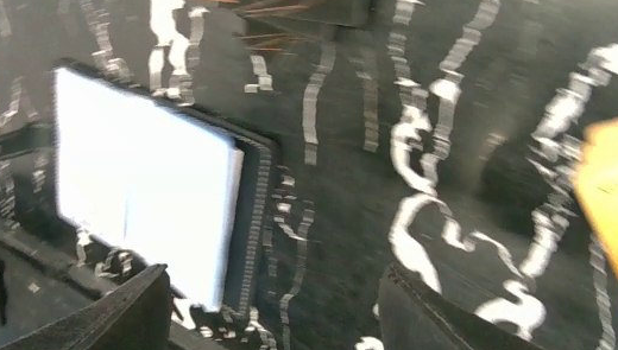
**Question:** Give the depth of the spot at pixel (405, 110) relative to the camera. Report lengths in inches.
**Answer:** The estimated depth of the spot at pixel (405, 110) from the camera is 8.1 inches.

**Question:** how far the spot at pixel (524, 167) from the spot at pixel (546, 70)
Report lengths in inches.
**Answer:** A string stretched from the spot at pixel (524, 167) to the spot at pixel (546, 70) would measure 1.4 inches.

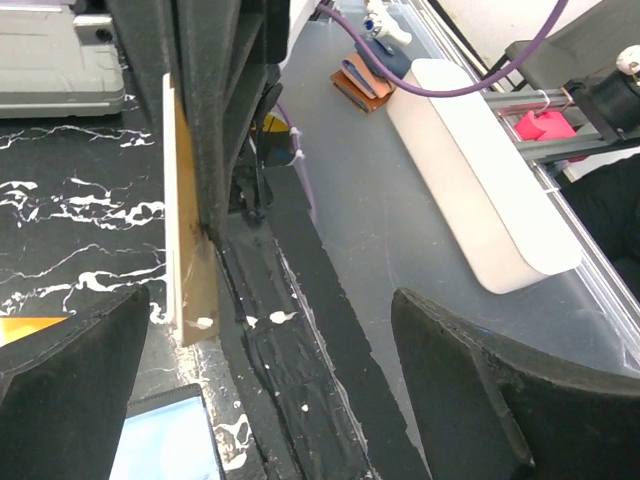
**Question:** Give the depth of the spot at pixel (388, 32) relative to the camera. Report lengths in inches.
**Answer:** The estimated depth of the spot at pixel (388, 32) from the camera is 29.0 inches.

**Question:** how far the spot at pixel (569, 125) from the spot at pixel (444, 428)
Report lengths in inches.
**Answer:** A string stretched from the spot at pixel (569, 125) to the spot at pixel (444, 428) would measure 36.3 inches.

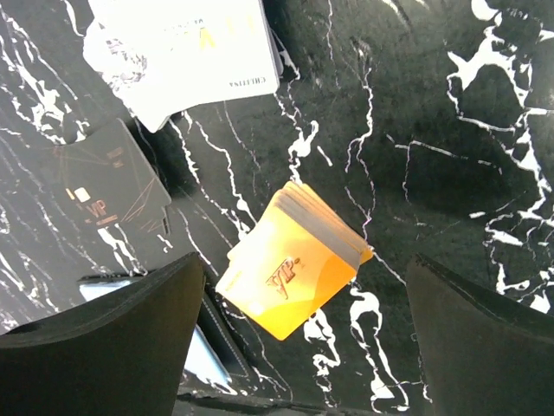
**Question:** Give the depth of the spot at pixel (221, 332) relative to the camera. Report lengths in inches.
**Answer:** The estimated depth of the spot at pixel (221, 332) from the camera is 11.3 inches.

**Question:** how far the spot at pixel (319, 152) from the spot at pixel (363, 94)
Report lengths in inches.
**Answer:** A string stretched from the spot at pixel (319, 152) to the spot at pixel (363, 94) would measure 1.4 inches.

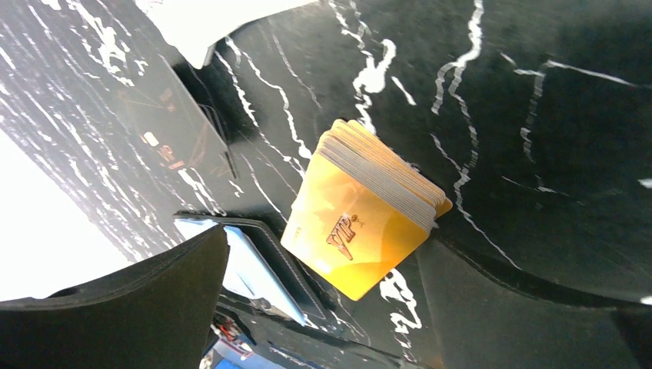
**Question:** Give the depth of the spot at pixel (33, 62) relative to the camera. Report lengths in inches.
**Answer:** The estimated depth of the spot at pixel (33, 62) from the camera is 11.7 inches.

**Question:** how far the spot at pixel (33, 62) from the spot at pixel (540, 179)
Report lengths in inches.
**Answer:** A string stretched from the spot at pixel (33, 62) to the spot at pixel (540, 179) would measure 15.7 inches.

